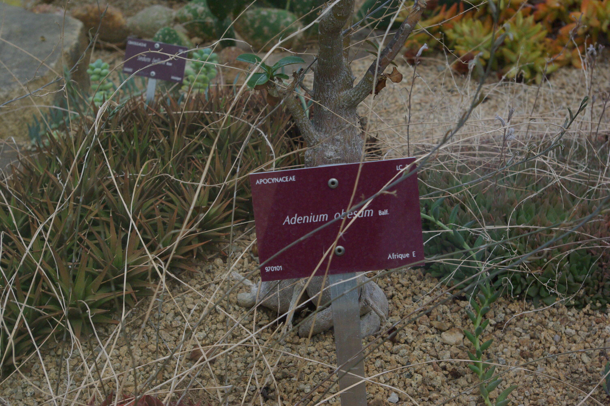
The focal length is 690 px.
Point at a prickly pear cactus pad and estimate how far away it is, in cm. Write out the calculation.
Location: (267, 27)
Endpoints: (235, 27), (301, 27)
Apparent size = 301 - 235 = 66 px
True size: about 13.7 cm
Distance from the camera = focal length * true size / apparent size = 690 * 13.7 / 66 = 143.2 cm
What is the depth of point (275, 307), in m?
0.66
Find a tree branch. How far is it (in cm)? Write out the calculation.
Location: (296, 109)
Endpoints: (276, 83), (315, 144)
Apparent size = sqrt((315 - 276)^2 + (144 - 83)^2) = 72 px
True size: about 6.0 cm
Distance from the camera = focal length * true size / apparent size = 690 * 6.0 / 72 = 57.5 cm
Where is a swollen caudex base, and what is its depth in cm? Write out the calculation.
Location: (323, 319)
Endpoints: (238, 294), (388, 311)
Apparent size = sqrt((388 - 238)^2 + (311 - 294)^2) = 151 px
True size: about 14.0 cm
Distance from the camera = focal length * true size / apparent size = 690 * 14.0 / 151 = 64.0 cm
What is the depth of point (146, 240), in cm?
68.5
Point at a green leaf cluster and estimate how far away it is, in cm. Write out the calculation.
Location: (268, 69)
Endpoints: (236, 60), (304, 62)
Apparent size = sqrt((304 - 236)^2 + (62 - 60)^2) = 68 px
True size: about 5.6 cm
Distance from the camera = focal length * true size / apparent size = 690 * 5.6 / 68 = 56.8 cm
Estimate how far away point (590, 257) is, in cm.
66.2
